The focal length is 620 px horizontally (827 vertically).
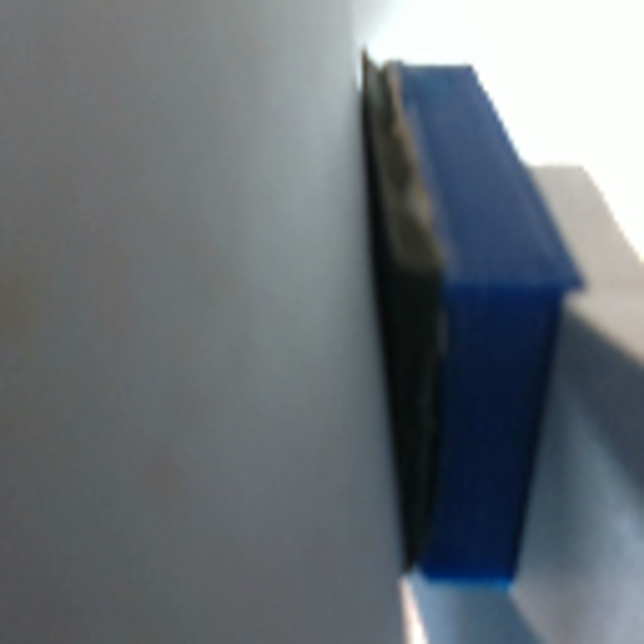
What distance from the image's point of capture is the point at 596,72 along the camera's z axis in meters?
0.581

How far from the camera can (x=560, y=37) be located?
0.566 m

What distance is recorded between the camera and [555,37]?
0.566 m
